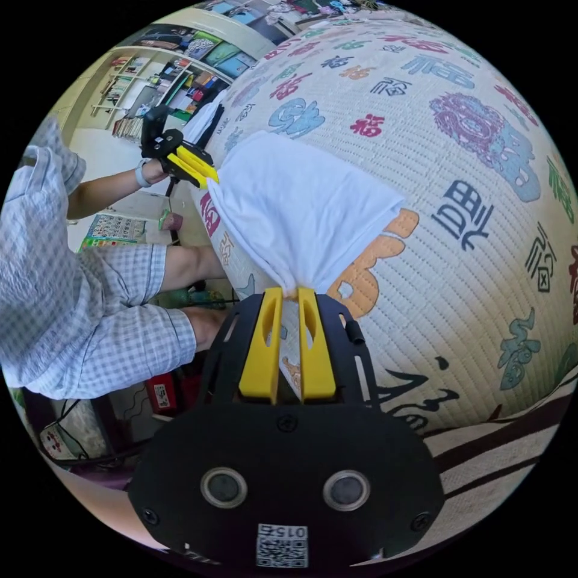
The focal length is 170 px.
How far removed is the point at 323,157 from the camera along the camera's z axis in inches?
5.80

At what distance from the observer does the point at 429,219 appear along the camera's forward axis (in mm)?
106

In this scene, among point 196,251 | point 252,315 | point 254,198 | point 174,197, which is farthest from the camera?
point 174,197

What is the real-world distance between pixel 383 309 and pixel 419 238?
6.9cm

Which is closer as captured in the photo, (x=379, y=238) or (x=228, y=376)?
(x=228, y=376)

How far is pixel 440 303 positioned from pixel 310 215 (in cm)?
14.0

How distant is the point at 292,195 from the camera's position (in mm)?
162

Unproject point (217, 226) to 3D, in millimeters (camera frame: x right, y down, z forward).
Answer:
(-141, -130, 292)

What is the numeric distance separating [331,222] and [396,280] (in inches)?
3.03

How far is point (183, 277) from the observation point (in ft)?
1.311

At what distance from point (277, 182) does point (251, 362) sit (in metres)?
0.191

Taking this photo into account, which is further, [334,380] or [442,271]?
[442,271]

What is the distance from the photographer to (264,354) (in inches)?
2.88

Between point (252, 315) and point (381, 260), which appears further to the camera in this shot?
point (381, 260)

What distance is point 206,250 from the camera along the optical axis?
45.4 centimetres

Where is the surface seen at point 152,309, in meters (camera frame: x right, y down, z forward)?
(-0.288, 0.031, 0.281)

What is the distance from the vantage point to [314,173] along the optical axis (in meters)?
0.151

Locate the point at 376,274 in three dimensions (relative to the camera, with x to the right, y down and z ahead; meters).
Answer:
(0.076, -0.018, 0.139)

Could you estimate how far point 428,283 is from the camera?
0.367 feet

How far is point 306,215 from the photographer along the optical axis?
154 mm

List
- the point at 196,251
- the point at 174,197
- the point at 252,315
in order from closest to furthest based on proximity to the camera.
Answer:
1. the point at 252,315
2. the point at 196,251
3. the point at 174,197

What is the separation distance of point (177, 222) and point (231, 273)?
1.733 meters

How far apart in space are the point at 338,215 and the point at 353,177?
4.3 cm
